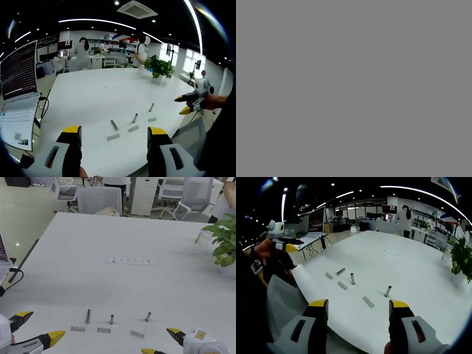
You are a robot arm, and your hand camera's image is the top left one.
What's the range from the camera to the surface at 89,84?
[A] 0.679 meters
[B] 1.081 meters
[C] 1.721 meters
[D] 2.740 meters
[A]
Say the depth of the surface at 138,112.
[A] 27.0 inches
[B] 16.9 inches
[B]
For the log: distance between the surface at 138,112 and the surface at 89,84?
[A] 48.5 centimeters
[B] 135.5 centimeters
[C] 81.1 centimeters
[A]
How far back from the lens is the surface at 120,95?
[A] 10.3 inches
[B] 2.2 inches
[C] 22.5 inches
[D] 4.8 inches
[C]
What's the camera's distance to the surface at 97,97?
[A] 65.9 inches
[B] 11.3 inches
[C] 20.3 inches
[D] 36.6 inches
[C]
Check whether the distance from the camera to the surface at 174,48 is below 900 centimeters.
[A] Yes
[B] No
[A]
